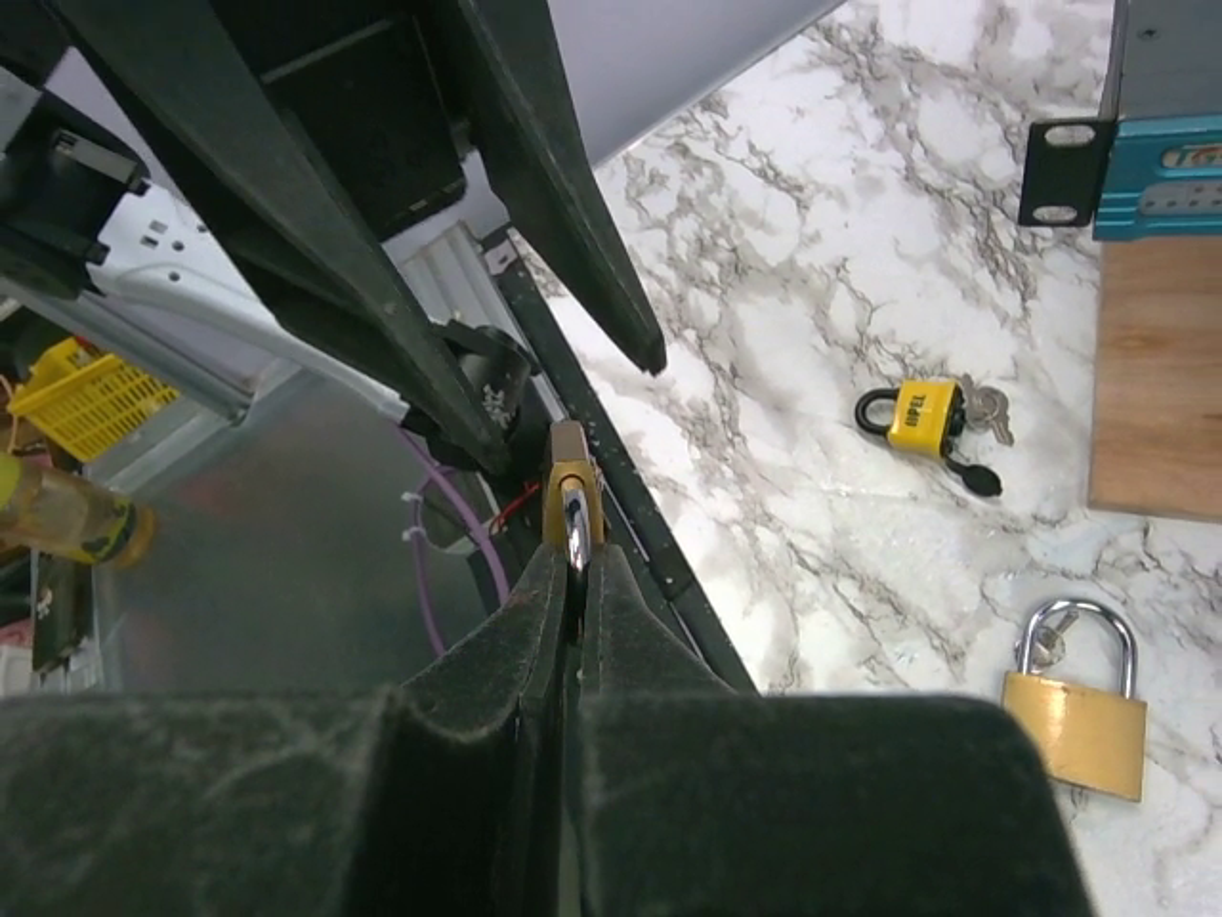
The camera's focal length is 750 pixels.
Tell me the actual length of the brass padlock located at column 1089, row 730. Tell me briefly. Best guess, 100 mm.
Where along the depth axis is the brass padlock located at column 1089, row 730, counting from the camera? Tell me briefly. 386 mm or so.
